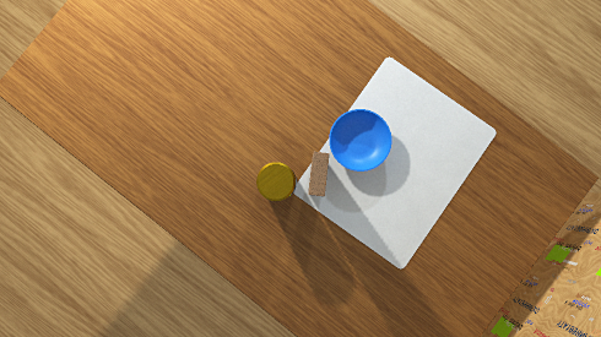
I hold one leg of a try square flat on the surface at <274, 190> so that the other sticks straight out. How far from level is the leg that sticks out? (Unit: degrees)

About 90°.

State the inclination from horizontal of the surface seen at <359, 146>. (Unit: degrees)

About 0°.

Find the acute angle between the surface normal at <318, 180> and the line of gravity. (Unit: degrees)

About 0°.

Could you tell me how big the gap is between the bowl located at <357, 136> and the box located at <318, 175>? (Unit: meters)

About 0.016 m.

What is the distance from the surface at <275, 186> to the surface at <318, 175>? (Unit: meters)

About 0.118 m.

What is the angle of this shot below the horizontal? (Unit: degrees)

About 88°.

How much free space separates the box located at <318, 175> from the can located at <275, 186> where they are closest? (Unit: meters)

About 0.026 m.

